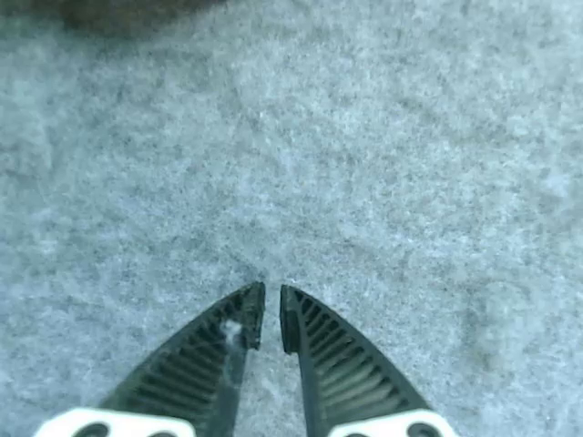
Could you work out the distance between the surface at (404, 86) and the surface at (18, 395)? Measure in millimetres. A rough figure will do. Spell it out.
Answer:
One hundred fifty-nine millimetres.
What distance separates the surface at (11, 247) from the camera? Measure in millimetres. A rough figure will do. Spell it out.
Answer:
One hundred twenty-nine millimetres.
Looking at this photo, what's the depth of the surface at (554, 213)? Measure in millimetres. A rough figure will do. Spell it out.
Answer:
One hundred forty-two millimetres.
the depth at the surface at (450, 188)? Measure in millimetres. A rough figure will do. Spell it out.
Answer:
One hundred forty-one millimetres.
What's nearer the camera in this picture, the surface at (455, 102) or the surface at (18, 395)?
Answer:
The surface at (18, 395).
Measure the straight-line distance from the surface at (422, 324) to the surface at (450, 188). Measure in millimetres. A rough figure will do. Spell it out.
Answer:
Forty-seven millimetres.
